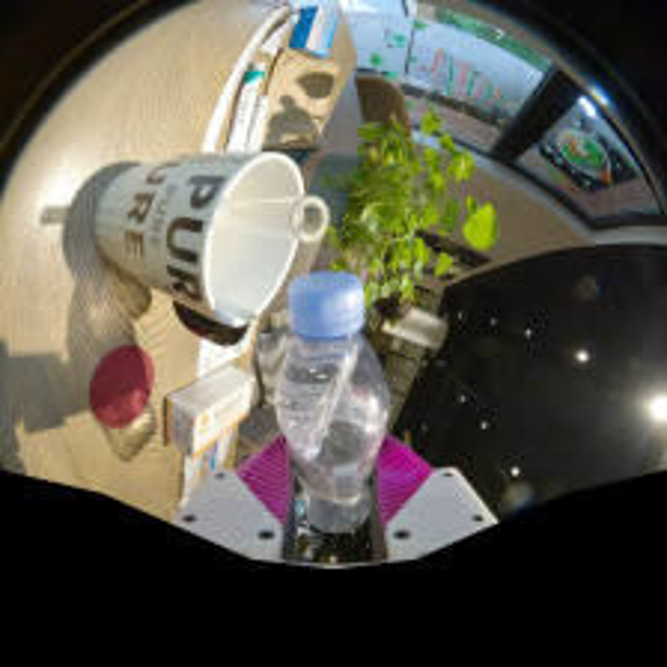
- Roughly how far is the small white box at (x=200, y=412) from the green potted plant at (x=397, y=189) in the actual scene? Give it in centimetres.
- 34.7 centimeters
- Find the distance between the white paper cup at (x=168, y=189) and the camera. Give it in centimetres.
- 7.9 centimeters
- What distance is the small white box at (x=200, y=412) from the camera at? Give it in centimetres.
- 26.0 centimeters
